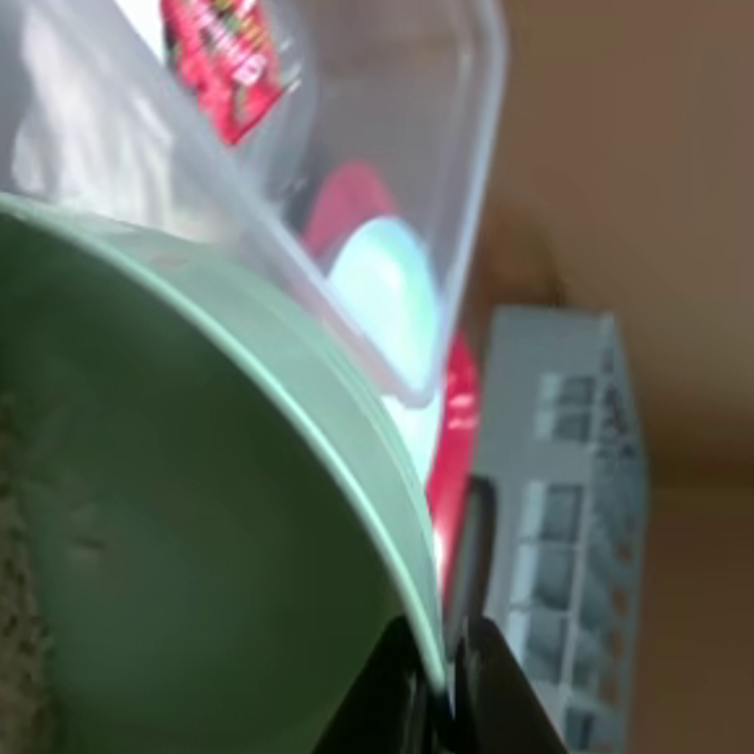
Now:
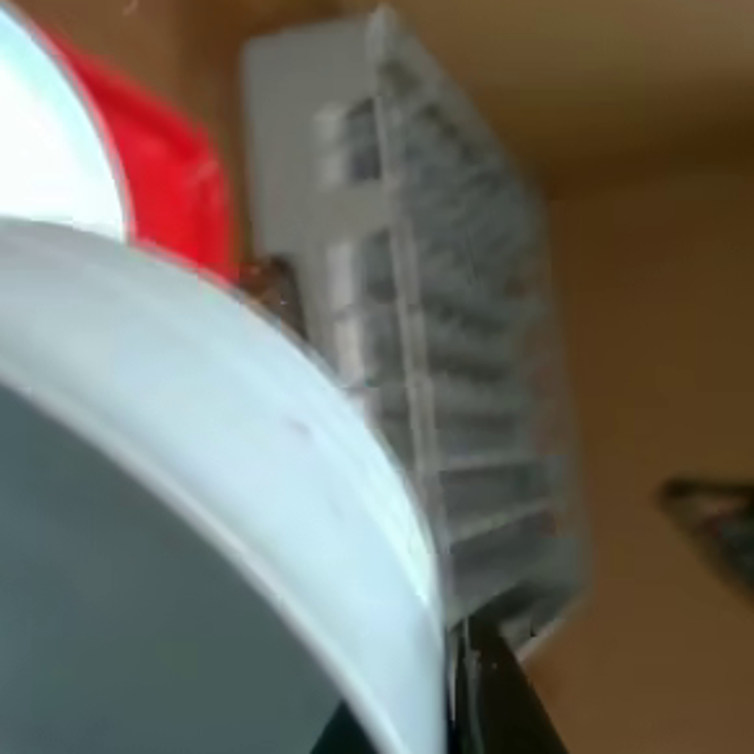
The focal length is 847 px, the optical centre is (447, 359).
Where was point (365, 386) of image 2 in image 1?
[526, 606]
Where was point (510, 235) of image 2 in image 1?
[626, 504]
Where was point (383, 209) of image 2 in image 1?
[582, 470]
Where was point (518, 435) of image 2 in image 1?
[592, 687]
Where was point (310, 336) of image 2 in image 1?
[492, 551]
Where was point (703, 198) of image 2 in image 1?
out of view
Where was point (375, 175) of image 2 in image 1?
[580, 440]
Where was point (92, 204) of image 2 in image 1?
[413, 413]
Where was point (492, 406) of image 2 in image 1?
[584, 653]
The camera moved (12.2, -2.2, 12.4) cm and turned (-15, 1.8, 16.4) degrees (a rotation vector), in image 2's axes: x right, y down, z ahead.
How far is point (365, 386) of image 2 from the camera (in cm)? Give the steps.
Same point in image 1: (526, 606)
Lens distortion: small
Without the rotation = (526, 606) rotated by (15, -1.8, -16.4) degrees = (530, 353)
Parallax in x = 530 - 365 = 165 px
Pixels from centre = 530 - 447 = 83 px
Depth = (focal length * move right - pixels from centre * move ahead) / parallax = (847 * 12.2 - 83 * 12.4) / 165 = (10333.4 - 1029.2) / 165 = 9304.2 / 165 = 56.4 cm
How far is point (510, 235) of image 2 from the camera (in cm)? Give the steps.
Same point in image 1: (626, 504)
Lens distortion: small
Without the rotation = (626, 504) rotated by (15, -1.8, -16.4) degrees = (600, 231)
Parallax in x = 600 - 510 = 90 px
Pixels from centre = 600 - 447 = 153 px
Depth = (focal length * move right - pixels from centre * move ahead) / parallax = (847 * 12.2 - 153 * 12.4) / 90 = (10333.4 - 1897.2) / 90 = 8436.2 / 90 = 93.7 cm
